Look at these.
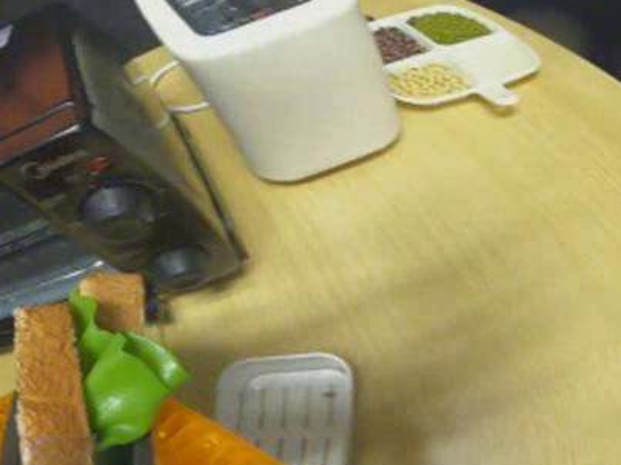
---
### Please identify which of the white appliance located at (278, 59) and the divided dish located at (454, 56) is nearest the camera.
The white appliance, I think.

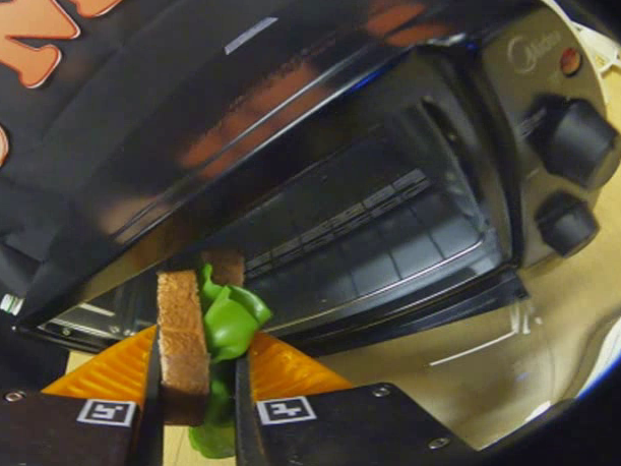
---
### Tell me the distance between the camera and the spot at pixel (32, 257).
Looks like 88.6 centimetres.

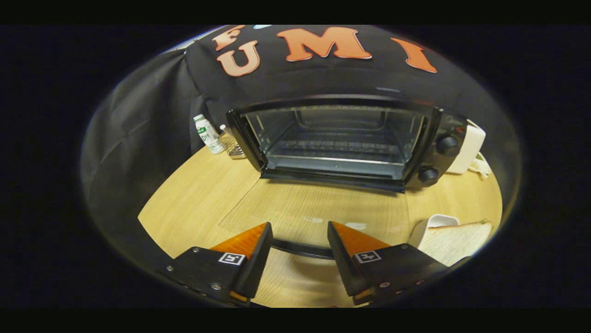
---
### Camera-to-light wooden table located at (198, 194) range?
About 35.6 centimetres.

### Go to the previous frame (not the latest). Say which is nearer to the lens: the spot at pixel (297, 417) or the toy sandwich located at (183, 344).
The spot at pixel (297, 417), by the look of it.

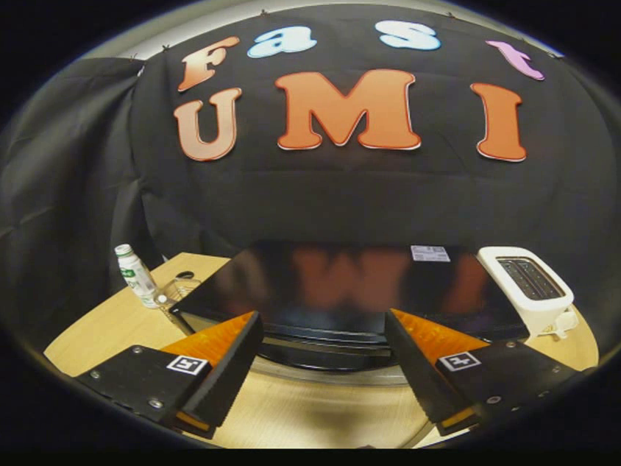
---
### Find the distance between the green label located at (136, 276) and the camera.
Its depth is about 43.6 centimetres.

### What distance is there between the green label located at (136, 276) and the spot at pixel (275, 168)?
Approximately 51.7 centimetres.

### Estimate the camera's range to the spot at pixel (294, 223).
About 76.5 centimetres.

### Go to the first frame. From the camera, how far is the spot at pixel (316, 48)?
Depth: 28.4 centimetres.

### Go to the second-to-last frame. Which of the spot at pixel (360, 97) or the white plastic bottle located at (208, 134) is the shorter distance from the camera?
The spot at pixel (360, 97), by the look of it.

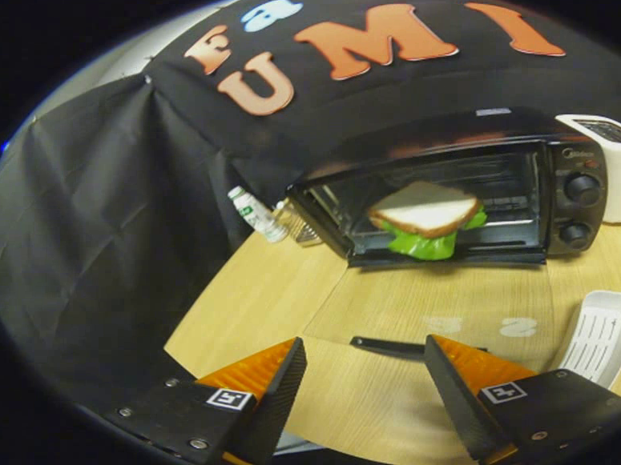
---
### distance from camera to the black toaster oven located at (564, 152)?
The depth is 12.9 centimetres.

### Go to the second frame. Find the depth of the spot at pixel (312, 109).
That's 8.5 centimetres.

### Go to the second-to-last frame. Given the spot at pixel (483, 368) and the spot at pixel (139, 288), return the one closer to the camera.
It looks like the spot at pixel (483, 368) is nearer.

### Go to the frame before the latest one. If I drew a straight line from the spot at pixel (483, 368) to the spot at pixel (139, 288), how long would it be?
It's about 61.5 centimetres.

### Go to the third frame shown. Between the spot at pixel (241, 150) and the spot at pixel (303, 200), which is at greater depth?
The more distant is the spot at pixel (241, 150).

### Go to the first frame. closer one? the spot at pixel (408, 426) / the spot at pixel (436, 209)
The spot at pixel (408, 426) sits closer.

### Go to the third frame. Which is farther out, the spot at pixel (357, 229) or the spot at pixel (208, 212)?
The spot at pixel (208, 212), by depth.

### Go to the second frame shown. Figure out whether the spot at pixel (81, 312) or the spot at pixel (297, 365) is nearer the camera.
It's the spot at pixel (297, 365).

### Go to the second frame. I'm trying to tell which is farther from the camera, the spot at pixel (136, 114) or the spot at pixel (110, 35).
The spot at pixel (136, 114) is further away.

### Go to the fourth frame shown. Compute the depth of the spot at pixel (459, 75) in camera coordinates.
Somewhere near 41.4 centimetres.

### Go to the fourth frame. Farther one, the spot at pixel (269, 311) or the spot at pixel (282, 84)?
The spot at pixel (282, 84) is the farther one.

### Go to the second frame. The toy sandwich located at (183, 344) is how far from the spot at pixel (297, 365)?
It's about 4.0 centimetres.

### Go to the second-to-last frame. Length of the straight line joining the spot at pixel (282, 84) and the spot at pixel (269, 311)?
roughly 66.8 centimetres

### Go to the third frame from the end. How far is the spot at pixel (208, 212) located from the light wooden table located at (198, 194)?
The distance is about 9.9 centimetres.

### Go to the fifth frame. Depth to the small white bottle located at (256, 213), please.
It's about 65.2 centimetres away.

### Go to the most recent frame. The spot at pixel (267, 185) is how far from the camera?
It's 124.7 centimetres away.

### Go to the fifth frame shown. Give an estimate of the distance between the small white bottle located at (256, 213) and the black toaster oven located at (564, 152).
Roughly 62.5 centimetres.

